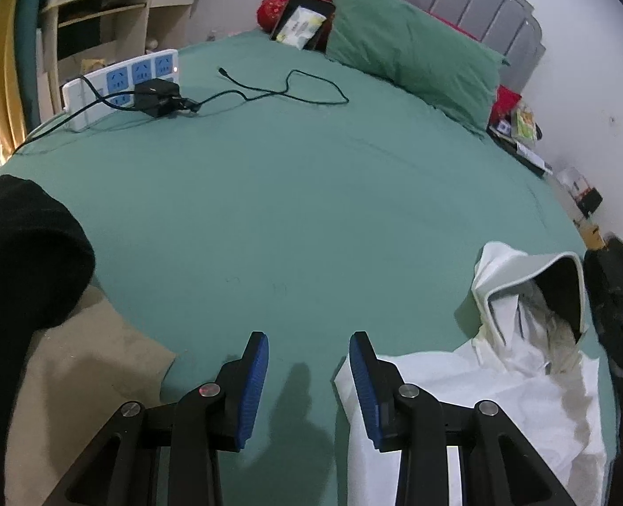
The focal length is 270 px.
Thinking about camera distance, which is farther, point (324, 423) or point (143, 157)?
point (143, 157)

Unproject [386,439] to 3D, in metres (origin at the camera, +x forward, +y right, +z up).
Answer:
(0.062, 0.021, -0.052)

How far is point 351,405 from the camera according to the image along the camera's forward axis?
147mm

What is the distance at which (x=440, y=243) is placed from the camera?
28.2 cm

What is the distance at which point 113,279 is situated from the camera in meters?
0.15

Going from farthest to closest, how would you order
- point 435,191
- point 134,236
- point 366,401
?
1. point 435,191
2. point 134,236
3. point 366,401

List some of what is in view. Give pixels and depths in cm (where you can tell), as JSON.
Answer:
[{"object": "green pillow", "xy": [409, 54], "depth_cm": 66.7}, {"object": "black garment", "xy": [7, 262]}, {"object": "white hooded garment", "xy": [511, 390], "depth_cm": 17.5}, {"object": "green bed", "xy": [294, 208], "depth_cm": 24.2}]

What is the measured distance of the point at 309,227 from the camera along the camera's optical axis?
0.766 feet

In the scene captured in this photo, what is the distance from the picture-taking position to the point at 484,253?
0.943ft

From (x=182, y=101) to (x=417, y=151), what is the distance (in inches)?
14.74

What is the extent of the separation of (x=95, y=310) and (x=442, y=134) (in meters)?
0.71

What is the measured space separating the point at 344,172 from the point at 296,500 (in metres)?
0.31

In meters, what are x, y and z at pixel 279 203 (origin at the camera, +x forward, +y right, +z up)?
(0.241, -0.029, 0.045)

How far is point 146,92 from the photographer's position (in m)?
0.26

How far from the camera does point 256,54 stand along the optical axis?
568 millimetres

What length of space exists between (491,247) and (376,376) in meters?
0.30

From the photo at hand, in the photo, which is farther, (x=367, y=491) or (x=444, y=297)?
(x=444, y=297)

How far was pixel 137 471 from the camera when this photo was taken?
0.133 ft
